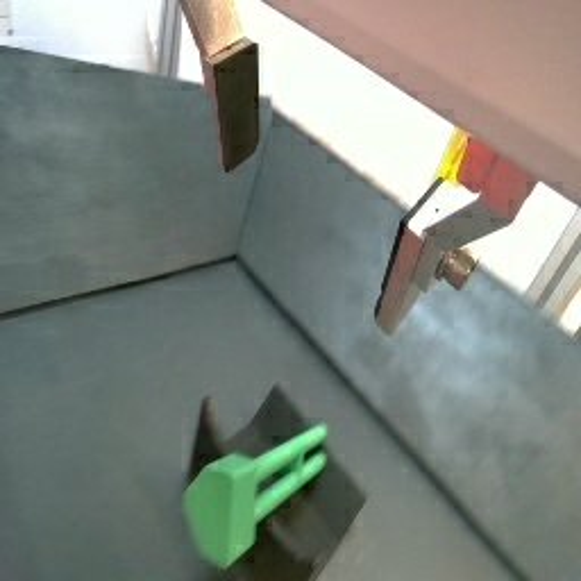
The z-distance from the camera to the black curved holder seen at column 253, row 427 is 36.2cm.
